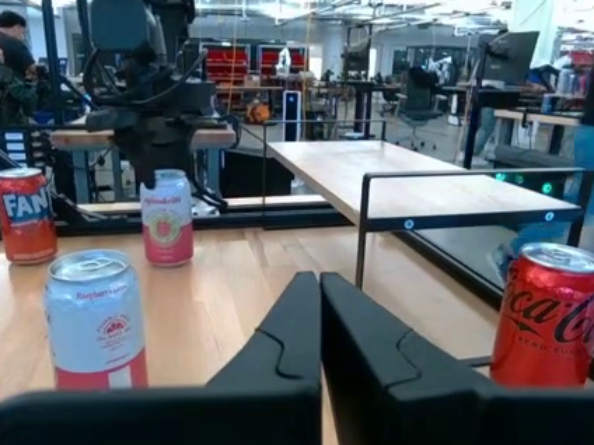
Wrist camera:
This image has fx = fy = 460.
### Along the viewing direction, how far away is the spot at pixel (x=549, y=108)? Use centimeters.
Roughly 316.3 cm

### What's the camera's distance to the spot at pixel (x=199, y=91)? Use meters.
Roughly 0.523 m

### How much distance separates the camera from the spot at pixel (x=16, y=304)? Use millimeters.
Roughly 487 mm

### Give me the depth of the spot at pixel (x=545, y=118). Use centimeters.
Roughly 302.1 cm

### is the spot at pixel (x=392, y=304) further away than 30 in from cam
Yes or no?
No

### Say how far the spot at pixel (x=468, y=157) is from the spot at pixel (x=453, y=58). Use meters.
Roughly 1.545 m

